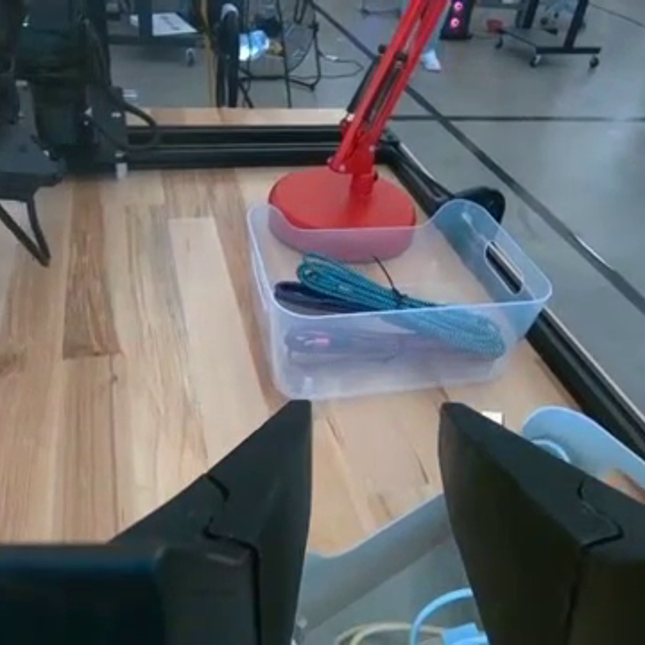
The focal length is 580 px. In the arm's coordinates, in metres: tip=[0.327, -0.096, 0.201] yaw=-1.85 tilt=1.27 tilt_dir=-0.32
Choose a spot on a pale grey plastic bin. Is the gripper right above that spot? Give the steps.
Pale grey plastic bin: pixel (466, 269)
Where the gripper would land: below the image
Error right in the image ≈ 0.130 m
Error up in the image ≈ 0.336 m
Image right, in the arm's axes = (cos(yaw), sin(yaw)) = (cos(-1.85), sin(-1.85)) = (-0.276, -0.961)
Image up, in the arm's axes = (-sin(yaw), cos(yaw)) = (0.961, -0.276)
Move = error right × image right + error up × image up = 0.130 × (-0.276, -0.961) + 0.336 × (0.961, -0.276) = (0.287, -0.218) m
Goal = tip + move = (0.327, -0.096) + (0.287, -0.218) = (0.614, -0.314) m
Distance to move = √(0.287² + (-0.218)²) = 0.360 m
Lined up (within 0.02 m)? 0.360 ≥ 0.02, so no
